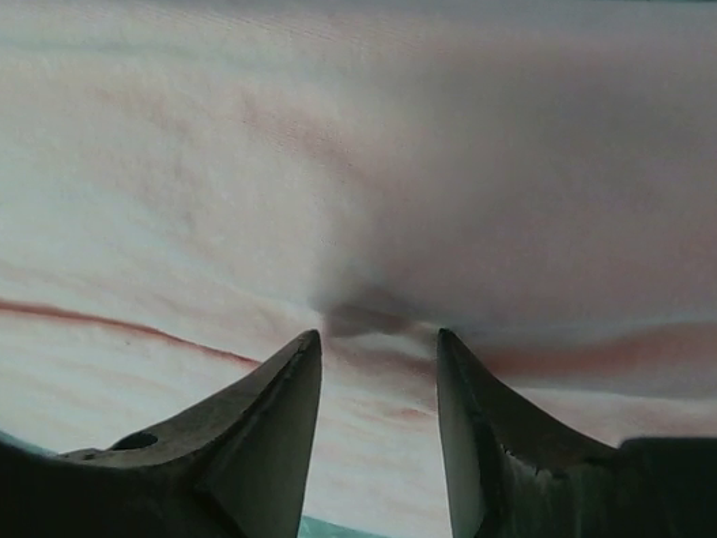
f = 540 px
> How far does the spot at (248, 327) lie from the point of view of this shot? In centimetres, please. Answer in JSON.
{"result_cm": 17}
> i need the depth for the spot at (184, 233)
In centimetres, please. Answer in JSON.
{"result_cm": 15}
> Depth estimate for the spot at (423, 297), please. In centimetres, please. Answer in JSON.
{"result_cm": 14}
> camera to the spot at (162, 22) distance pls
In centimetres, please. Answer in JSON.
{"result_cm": 11}
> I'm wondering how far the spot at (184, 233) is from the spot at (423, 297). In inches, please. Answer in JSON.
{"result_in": 3}
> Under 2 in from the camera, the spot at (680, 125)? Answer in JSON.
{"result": false}
